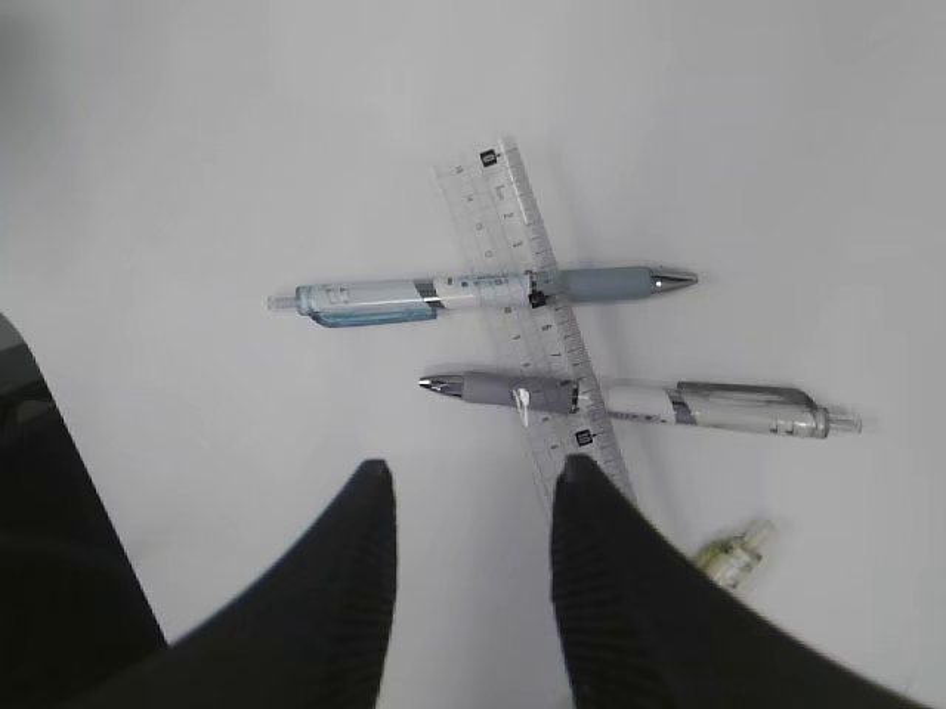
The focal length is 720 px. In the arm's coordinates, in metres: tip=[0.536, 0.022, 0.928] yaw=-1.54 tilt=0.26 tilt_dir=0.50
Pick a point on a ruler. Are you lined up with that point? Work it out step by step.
Ruler: pixel (540, 347)
Spot straight below the gripper: (508, 323)
Gap right in the picture ≈ 0.011 m
Gap up in the picture ≈ -0.008 m
Picture right, in the arm's axes = (cos(yaw), sin(yaw)) = (cos(-1.54), sin(-1.54)) = (0.031, -1.000)
Picture up, in the arm's axes = (-sin(yaw), cos(yaw)) = (1.000, 0.031)
Move = gap right × picture right + gap up × picture up = 0.011 × (0.031, -1.000) + (-0.008) × (1.000, 0.031) = (-0.008, -0.011) m
New position = tip + move = (0.536, 0.022) + (-0.008, -0.011) = (0.528, 0.011) m
Distance to move = √((-0.008)² + (-0.011)²) = 0.014 m
Lined up (within 0.02 m)? 0.014 < 0.02, so yes
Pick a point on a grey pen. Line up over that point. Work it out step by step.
Grey pen: pixel (651, 402)
Spot straight below the gripper: (508, 323)
Gap right in the picture ≈ 0.050 m
Gap up in the picture ≈ -0.028 m
Picture right, in the arm's axes = (cos(yaw), sin(yaw)) = (cos(-1.54), sin(-1.54)) = (0.031, -1.000)
Picture up, in the arm's axes = (-sin(yaw), cos(yaw)) = (1.000, 0.031)
Move = gap right × picture right + gap up × picture up = 0.050 × (0.031, -1.000) + (-0.028) × (1.000, 0.031) = (-0.026, -0.051) m
New position = tip + move = (0.536, 0.022) + (-0.026, -0.051) = (0.510, -0.029) m
Distance to move = √((-0.026)² + (-0.051)²) = 0.057 m
Lined up to begin with (within 0.02 m)? 0.057 ≥ 0.02, so no
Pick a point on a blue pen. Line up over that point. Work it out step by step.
Blue pen: pixel (371, 300)
Spot straight below the gripper: (508, 323)
Gap right in the picture ≈ -0.048 m
Gap up in the picture ≈ 0.008 m
Picture right, in the arm's axes = (cos(yaw), sin(yaw)) = (cos(-1.54), sin(-1.54)) = (0.031, -1.000)
Picture up, in the arm's axes = (-sin(yaw), cos(yaw)) = (1.000, 0.031)
Move = gap right × picture right + gap up × picture up = -0.048 × (0.031, -1.000) + 0.008 × (1.000, 0.031) = (0.007, 0.048) m
New position = tip + move = (0.536, 0.022) + (0.007, 0.048) = (0.543, 0.070) m
Distance to move = √(0.007² + 0.048²) = 0.049 m
Lined up to begin with (within 0.02 m)? 0.049 ≥ 0.02, so no
